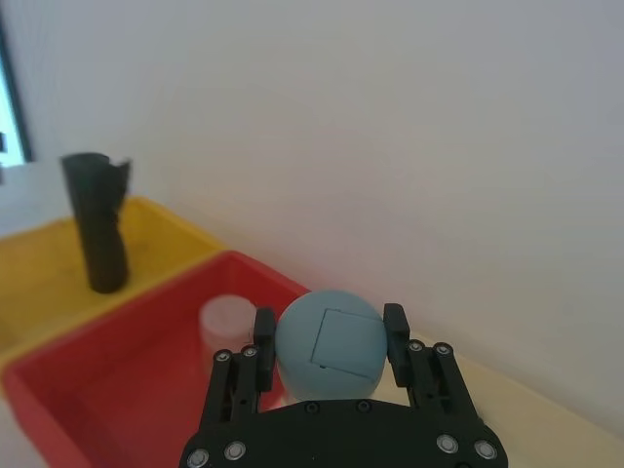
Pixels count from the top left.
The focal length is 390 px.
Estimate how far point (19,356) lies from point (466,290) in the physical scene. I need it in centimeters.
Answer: 38.1 centimeters
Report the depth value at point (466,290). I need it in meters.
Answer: 0.367 meters
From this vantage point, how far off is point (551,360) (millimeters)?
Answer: 344 millimeters
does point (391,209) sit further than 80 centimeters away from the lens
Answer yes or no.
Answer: No
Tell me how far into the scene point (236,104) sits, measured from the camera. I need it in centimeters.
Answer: 45.2 centimeters
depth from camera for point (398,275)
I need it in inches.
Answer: 16.0 inches
